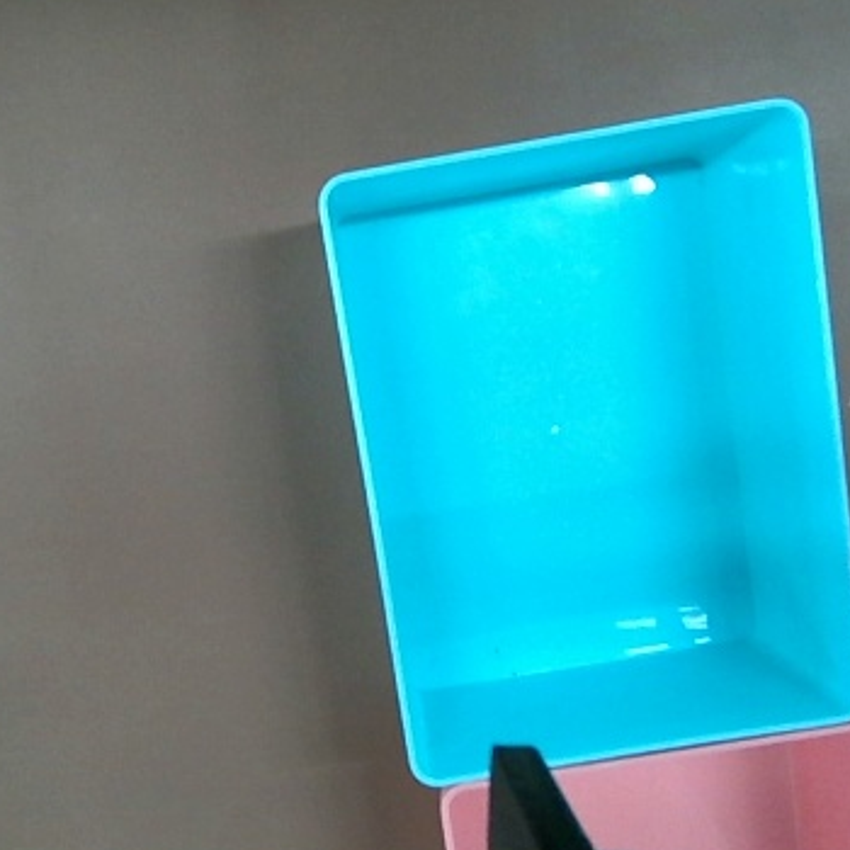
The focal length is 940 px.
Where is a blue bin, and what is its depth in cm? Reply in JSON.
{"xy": [584, 321], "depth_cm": 55.8}
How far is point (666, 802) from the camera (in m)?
0.586
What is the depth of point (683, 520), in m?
0.570
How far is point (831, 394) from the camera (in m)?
0.467
